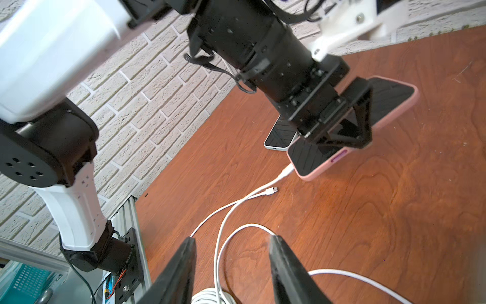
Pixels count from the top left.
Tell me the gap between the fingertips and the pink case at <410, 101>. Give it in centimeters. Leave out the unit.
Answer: 23.6
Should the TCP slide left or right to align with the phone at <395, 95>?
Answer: right
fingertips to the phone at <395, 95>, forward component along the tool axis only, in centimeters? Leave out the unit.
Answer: 14.3
